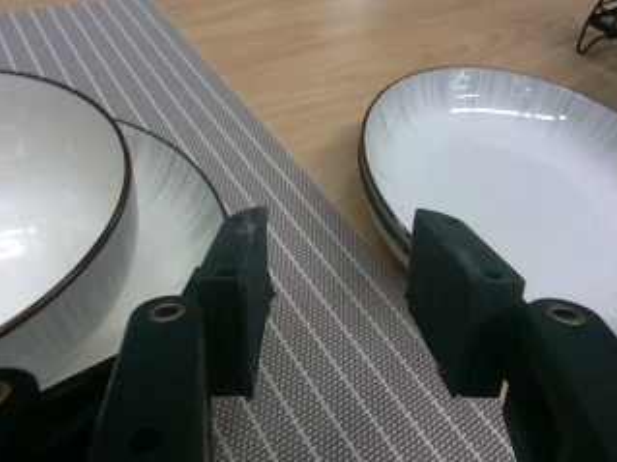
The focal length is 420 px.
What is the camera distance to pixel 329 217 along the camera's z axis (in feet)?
0.713

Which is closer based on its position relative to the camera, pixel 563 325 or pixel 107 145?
pixel 563 325

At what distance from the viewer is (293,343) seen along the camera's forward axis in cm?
17.2

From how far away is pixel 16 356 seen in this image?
96mm

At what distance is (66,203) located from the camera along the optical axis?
162mm

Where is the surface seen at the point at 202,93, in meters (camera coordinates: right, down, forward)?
(-0.069, -0.089, 0.269)

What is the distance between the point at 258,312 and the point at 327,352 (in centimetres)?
9.4

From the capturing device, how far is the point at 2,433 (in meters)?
0.049

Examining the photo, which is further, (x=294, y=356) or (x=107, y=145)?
(x=294, y=356)

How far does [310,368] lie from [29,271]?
0.385ft

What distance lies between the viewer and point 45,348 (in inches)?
4.07

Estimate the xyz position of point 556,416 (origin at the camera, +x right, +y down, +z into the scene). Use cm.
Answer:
(3.3, 2.5, 5.6)

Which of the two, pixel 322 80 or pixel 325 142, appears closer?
pixel 325 142

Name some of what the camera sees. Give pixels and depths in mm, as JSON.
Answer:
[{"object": "wide shallow plate", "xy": [548, 192], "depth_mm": 237}]

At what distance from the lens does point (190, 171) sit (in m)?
0.184

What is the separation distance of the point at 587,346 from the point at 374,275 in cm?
13.7

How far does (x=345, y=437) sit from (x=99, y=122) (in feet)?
0.455

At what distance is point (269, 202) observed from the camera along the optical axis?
0.218m
